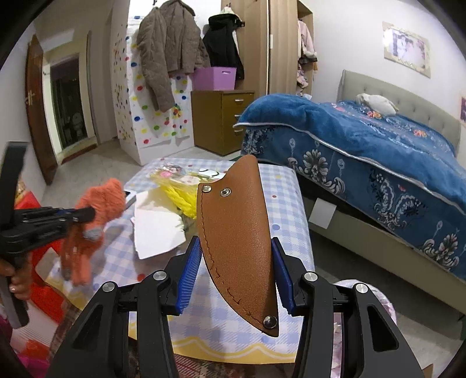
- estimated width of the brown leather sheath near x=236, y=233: 4.3 cm
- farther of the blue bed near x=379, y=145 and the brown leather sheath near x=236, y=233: The blue bed
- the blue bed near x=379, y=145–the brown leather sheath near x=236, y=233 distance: 52.5 cm
